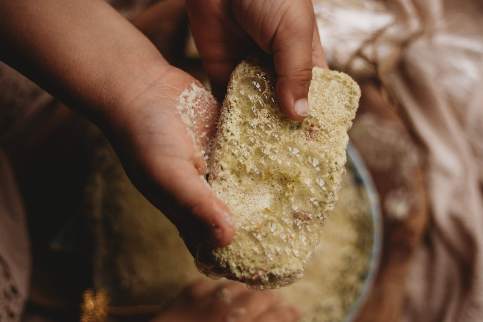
Query: Can you tell how far the crumbly textured block is from the camera? Tell me briefly.
Result: Looks like 15.6 cm.
Query: Using depth, how far is the crumbly textured block located at column 277, row 173 from pixel column 238, row 135? Answer in a sentence.
Result: It comes to 2.2 cm.
Query: Work out how far pixel column 203, row 260 is from the camera's viewpoint. Tell me briefly.
Result: Somewhere near 15.1 cm.
Query: What distance is there between pixel column 250, row 125 and pixel column 99, row 44? Tell me briefly.
Result: Just about 7.5 cm.
Query: What distance is pixel column 238, row 135 from the camera at? Tell me briefly.
Result: Approximately 15.8 cm.
